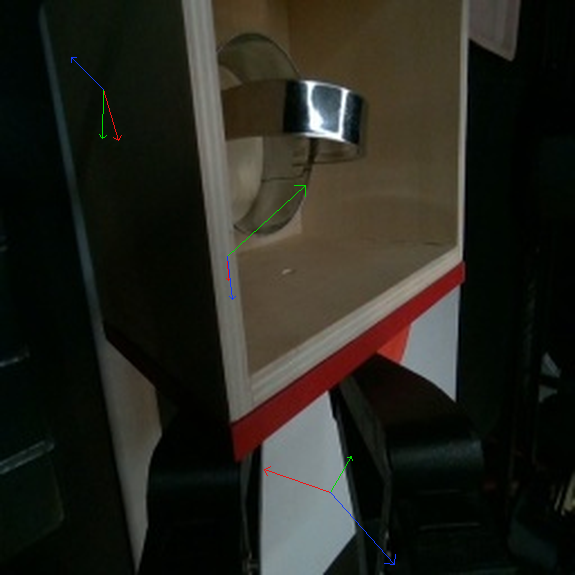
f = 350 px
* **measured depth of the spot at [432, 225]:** 13.3 centimetres.
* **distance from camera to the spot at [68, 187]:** 11.8 centimetres.
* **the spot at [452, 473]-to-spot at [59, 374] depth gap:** 5.0 centimetres.
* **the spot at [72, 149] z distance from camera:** 11.2 centimetres.
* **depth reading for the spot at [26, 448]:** 11.7 centimetres.
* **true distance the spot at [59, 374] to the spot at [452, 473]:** 12.5 centimetres.
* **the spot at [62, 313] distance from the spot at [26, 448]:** 3.5 centimetres.
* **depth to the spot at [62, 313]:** 12.1 centimetres.
